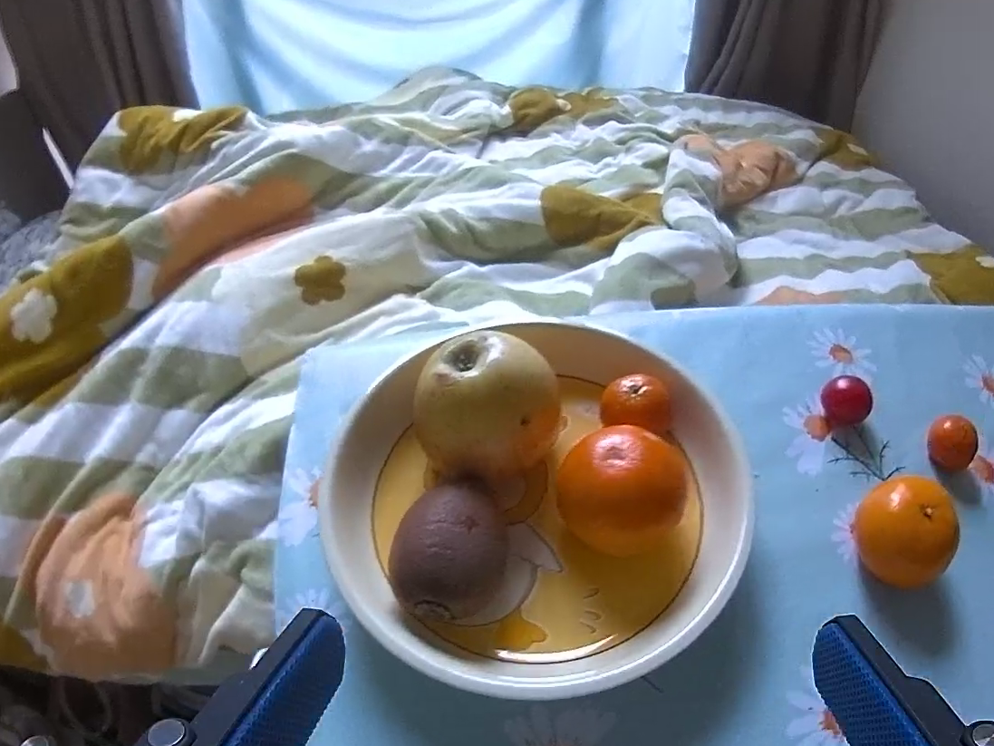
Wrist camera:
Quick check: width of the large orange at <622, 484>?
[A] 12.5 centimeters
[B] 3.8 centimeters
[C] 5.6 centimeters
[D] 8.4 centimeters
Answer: [C] 5.6 centimeters
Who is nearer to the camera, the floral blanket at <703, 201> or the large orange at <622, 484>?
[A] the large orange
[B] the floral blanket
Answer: [A] the large orange
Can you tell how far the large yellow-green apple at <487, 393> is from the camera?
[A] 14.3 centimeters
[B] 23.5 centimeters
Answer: [B] 23.5 centimeters
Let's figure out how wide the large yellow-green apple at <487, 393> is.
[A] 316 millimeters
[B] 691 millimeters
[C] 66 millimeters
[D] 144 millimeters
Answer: [C] 66 millimeters
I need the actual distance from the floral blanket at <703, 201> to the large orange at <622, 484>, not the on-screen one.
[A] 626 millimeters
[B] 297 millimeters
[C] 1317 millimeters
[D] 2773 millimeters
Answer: [A] 626 millimeters
